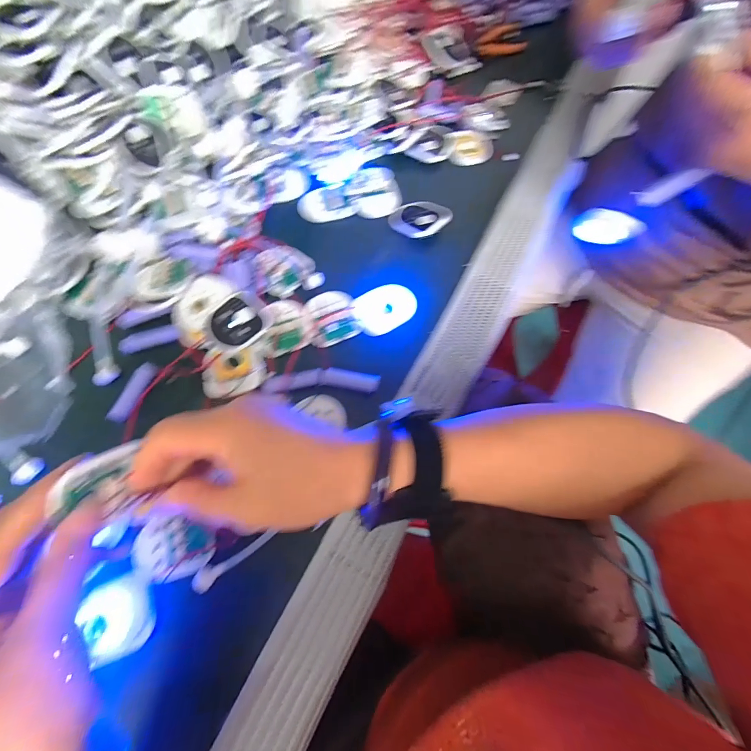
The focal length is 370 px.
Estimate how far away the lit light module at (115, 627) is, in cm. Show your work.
Edge pixels: (76, 625), (152, 599)
Physical size: about 5.7 cm
Size in pixels = sqrt((152 - 76)^2 + (625 - 599)^2) = 80 px
Depth = focal length * physical size / size in pixels = 370 * 5.7 / 80 = 26.4 cm
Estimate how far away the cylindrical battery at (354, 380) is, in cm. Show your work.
Edge pixels: (322, 375), (379, 385)
Physical size: about 5.4 cm
Size in pixels = sqrt((379 - 322)^2 + (385 - 375)^2) = 58 px
Depth = focal length * physical size / size in pixels = 370 * 5.4 / 58 = 34.4 cm
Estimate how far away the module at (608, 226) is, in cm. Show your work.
Edge pixels: (571, 226), (645, 226)
Physical size: about 8.5 cm
Size in pixels = 645 - 571 = 74 px
Depth = focal length * physical size / size in pixels = 370 * 8.5 / 74 = 42.5 cm
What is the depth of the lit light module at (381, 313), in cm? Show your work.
Edge pixels: (357, 323), (414, 294)
Physical size: about 6.6 cm
Size in pixels = sqrt((414 - 357)^2 + (323 - 294)^2) = 64 px
Depth = focal length * physical size / size in pixels = 370 * 6.6 / 64 = 38.2 cm
